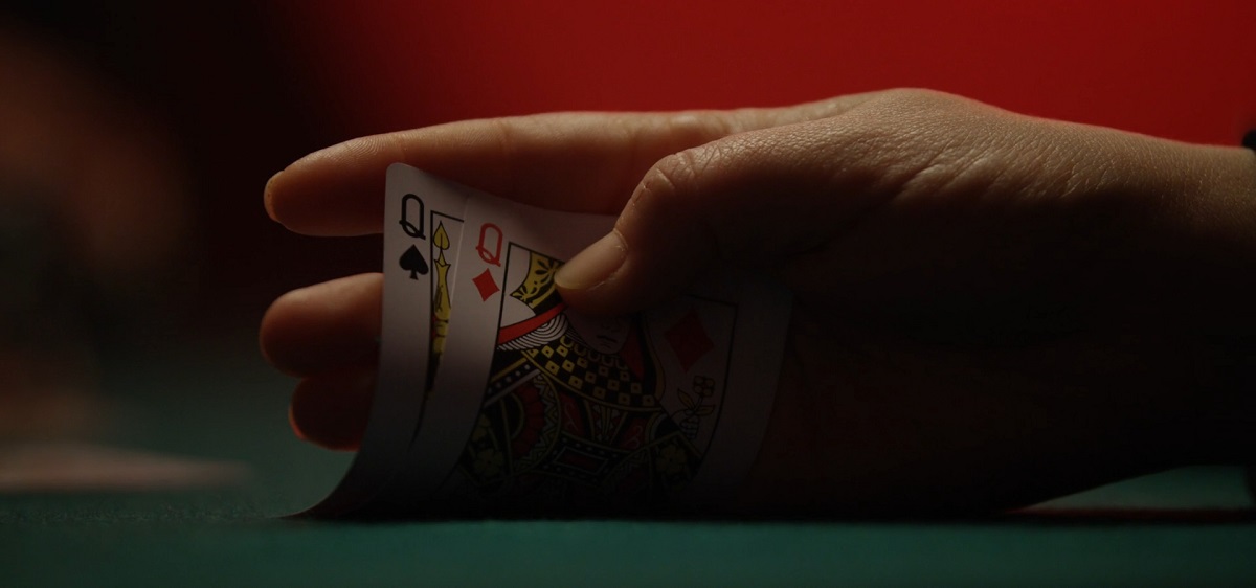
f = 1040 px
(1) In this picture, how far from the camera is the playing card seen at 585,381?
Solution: The playing card seen at 585,381 has a depth from the camera of 18.0 cm.
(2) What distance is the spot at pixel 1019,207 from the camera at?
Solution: By my estimate, the spot at pixel 1019,207 is 17.7 cm from the camera.
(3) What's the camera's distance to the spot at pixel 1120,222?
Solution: In camera coordinates, the spot at pixel 1120,222 has a depth of 17.9 cm.
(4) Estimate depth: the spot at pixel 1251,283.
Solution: In this image, the depth of the spot at pixel 1251,283 is roughly 18.6 cm.
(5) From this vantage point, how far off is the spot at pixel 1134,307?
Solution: The distance between the camera and the spot at pixel 1134,307 comes out to 18.8 cm.
